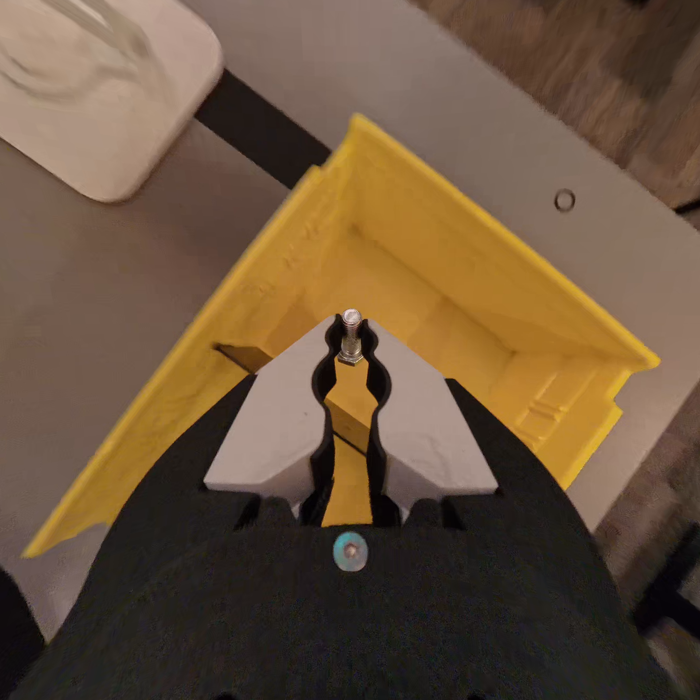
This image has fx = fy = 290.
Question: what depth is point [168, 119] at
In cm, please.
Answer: The camera is 23.7 centimeters from point [168, 119].

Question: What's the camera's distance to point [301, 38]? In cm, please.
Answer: Maybe 24.4 centimeters.

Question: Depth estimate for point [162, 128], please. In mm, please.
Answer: About 237 millimeters.

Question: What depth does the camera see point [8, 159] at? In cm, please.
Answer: 23.4 centimeters from the camera.

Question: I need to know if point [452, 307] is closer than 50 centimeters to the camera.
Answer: yep

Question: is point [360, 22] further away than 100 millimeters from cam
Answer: yep

